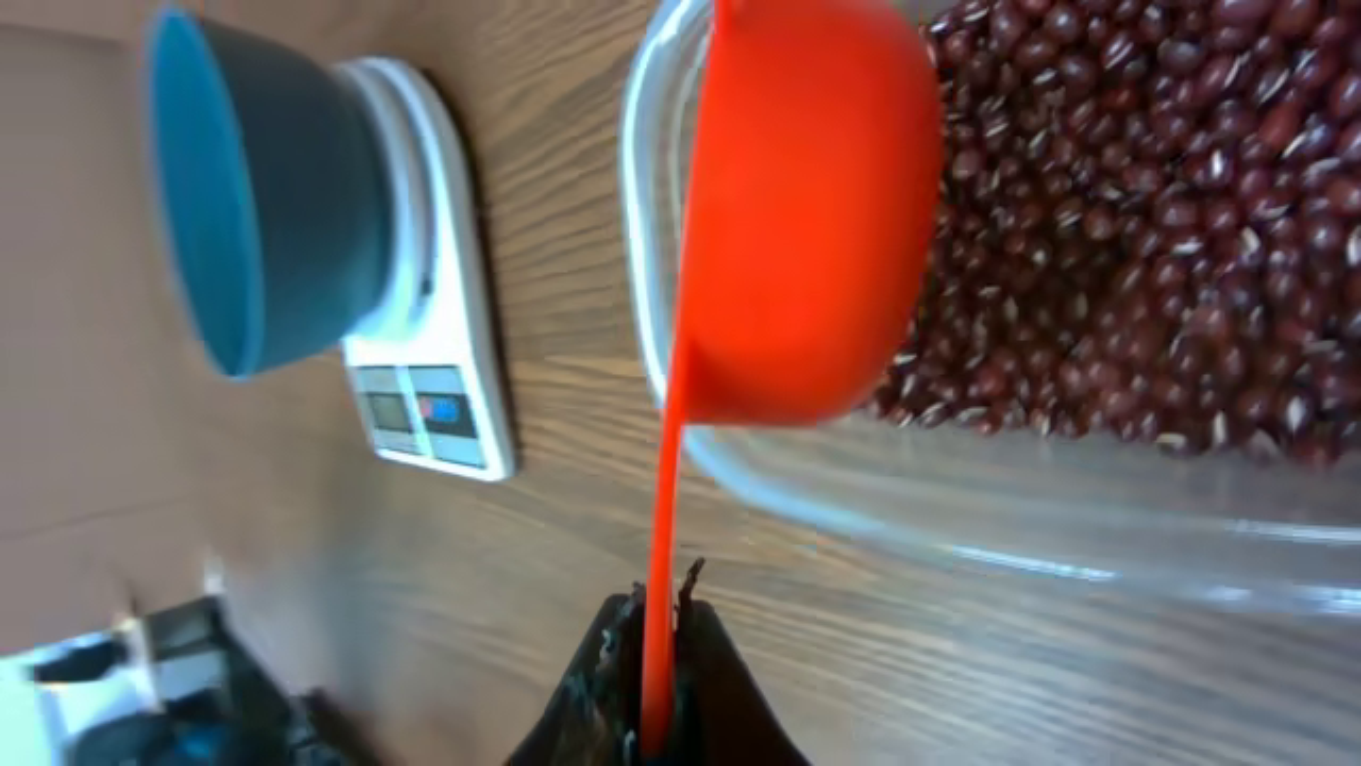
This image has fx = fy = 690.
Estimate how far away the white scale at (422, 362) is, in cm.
35.2
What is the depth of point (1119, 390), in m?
0.13
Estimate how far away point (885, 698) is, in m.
0.22
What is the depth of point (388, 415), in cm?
41.5
